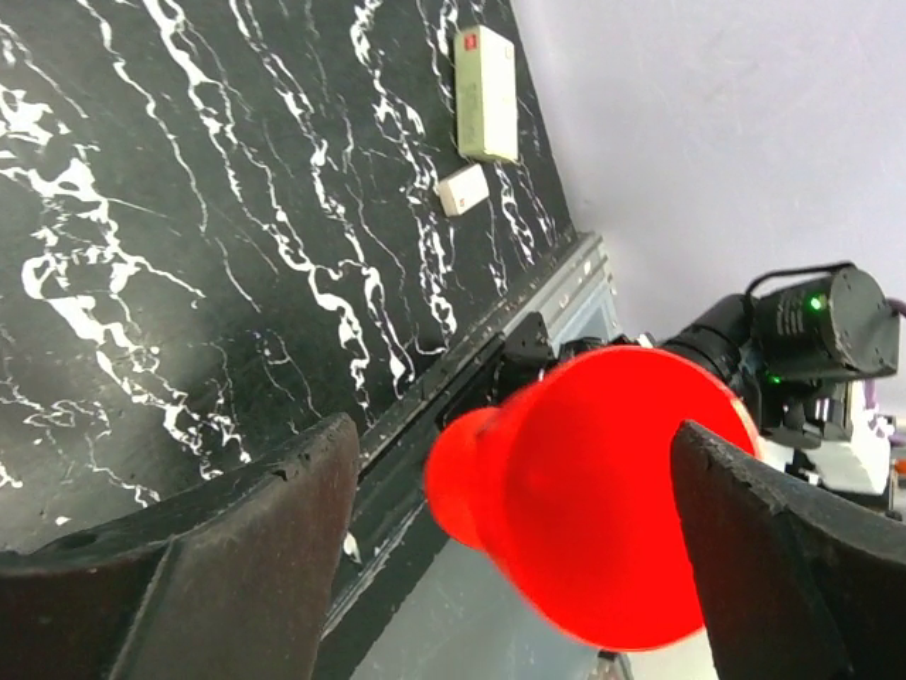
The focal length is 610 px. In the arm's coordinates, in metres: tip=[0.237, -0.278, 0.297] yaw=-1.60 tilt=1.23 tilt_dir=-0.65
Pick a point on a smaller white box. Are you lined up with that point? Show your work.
Smaller white box: pixel (463, 190)
Spot straight below the gripper: (26, 380)
Offset right in the image ~ 0.328 m
Offset up in the image ~ 0.159 m
Image right, in the arm's axes = (cos(yaw), sin(yaw)) = (cos(-1.60), sin(-1.60)) = (-0.029, -1.000)
Image up, in the arm's axes = (-sin(yaw), cos(yaw)) = (1.000, -0.029)
Move = offset right * image right + offset up * image up = 0.328 * (-0.029, -1.000) + 0.159 * (1.000, -0.029) = (0.149, -0.333) m
New position = tip + move = (0.237, -0.278) + (0.149, -0.333) = (0.386, -0.611) m
Length of the move = sqrt(0.149**2 + (-0.333)**2) = 0.365 m
Lined up (within 0.02 m)? 0.365 >= 0.02, so no
